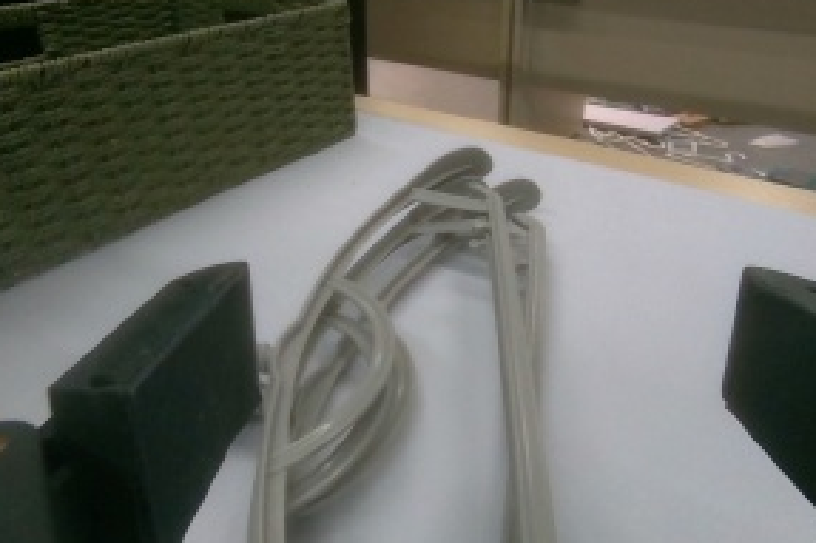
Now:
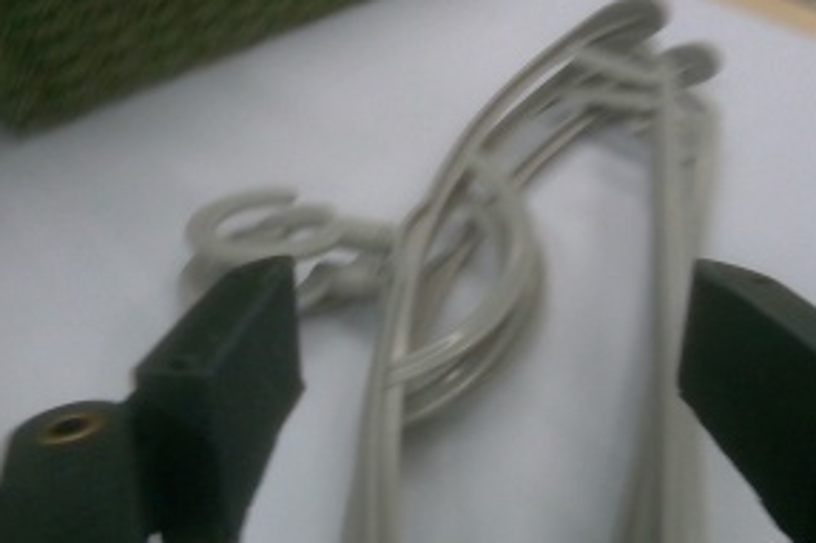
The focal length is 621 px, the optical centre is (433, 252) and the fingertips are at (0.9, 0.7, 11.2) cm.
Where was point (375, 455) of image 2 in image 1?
[263, 536]
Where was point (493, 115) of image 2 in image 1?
[354, 249]
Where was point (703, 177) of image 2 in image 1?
[537, 279]
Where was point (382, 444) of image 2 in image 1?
[269, 525]
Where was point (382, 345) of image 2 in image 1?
[265, 439]
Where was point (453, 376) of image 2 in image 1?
[330, 463]
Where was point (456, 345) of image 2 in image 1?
[330, 430]
